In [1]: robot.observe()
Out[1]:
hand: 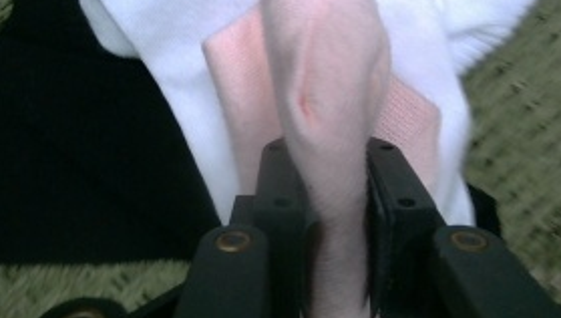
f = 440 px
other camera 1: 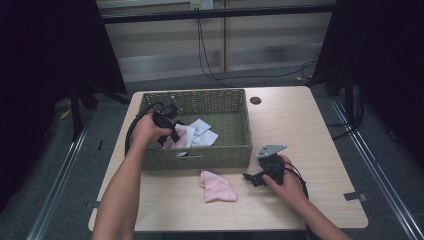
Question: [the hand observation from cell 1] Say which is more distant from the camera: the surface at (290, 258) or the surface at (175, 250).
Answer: The surface at (175, 250).

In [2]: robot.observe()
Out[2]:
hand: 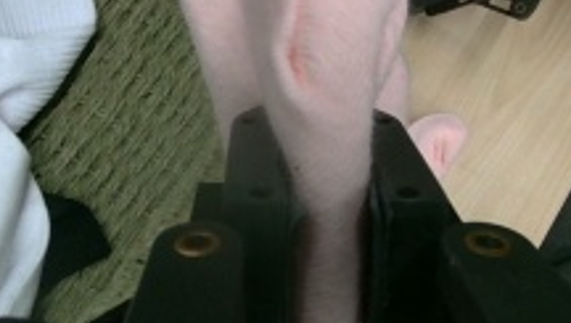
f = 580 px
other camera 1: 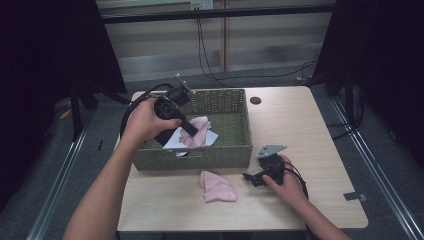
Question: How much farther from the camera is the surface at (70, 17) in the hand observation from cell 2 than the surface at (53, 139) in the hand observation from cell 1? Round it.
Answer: 5in.

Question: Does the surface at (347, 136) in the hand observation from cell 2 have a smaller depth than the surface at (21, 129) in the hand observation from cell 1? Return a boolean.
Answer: True

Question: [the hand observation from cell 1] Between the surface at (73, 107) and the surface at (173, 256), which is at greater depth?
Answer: The surface at (173, 256).

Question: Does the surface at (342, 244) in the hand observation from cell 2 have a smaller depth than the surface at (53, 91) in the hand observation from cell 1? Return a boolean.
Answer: True

